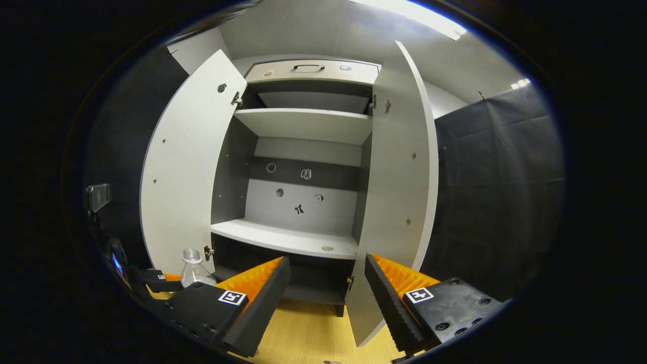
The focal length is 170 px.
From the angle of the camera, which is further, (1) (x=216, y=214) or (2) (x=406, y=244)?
(1) (x=216, y=214)

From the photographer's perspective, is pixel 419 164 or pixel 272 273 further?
pixel 419 164

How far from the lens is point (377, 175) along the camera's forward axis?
35.4cm

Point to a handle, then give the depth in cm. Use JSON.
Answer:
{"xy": [308, 67], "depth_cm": 44.6}

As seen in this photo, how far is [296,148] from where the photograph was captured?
67.1 centimetres

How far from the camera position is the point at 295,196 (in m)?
0.656

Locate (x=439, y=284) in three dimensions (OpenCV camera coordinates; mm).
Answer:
(72, 70, 62)

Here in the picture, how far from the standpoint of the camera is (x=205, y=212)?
0.381m

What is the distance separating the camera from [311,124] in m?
0.527

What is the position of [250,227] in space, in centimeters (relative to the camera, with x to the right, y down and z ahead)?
(-26.5, 16.8, 52.2)

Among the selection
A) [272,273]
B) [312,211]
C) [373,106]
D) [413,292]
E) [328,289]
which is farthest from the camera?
[312,211]

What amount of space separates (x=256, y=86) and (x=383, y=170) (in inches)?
23.06

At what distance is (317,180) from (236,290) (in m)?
0.596

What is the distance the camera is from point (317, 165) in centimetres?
66.4

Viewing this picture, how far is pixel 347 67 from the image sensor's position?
0.446 metres

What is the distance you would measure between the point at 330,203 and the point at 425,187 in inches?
19.88

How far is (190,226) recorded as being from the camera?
1.022ft

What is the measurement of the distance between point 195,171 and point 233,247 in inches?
16.42
